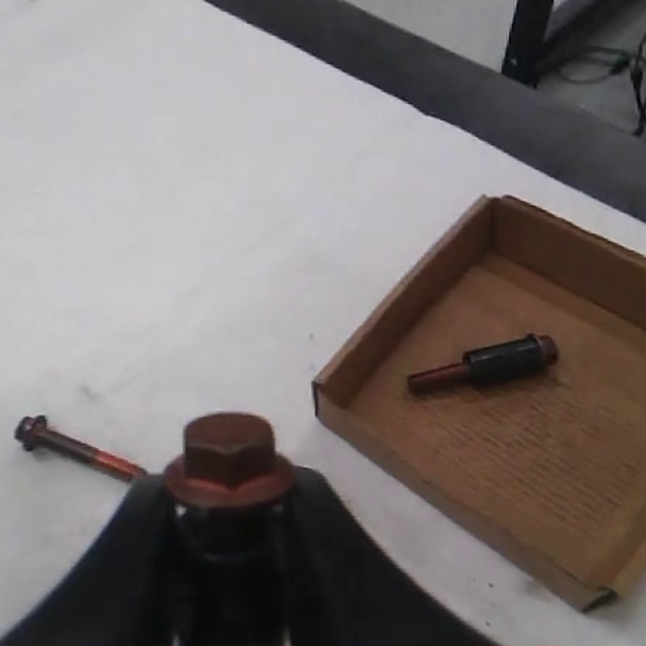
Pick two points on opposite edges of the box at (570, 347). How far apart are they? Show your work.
True size: about 16.2 cm
Edge pixels: (449, 517), (638, 254)
Size in the image = sqrt((638 - 449)^2 + (517 - 254)^2) = 324 px
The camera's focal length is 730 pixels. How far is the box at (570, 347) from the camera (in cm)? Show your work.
Depth = focal length * true size / size in the image = 730 * 16.2 / 324 = 36.5 cm
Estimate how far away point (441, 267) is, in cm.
39.3
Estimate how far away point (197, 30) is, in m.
0.559
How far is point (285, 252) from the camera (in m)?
0.436
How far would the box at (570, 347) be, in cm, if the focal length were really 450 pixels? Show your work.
Depth = focal length * true size / size in the image = 450 * 16.2 / 324 = 22.5 cm
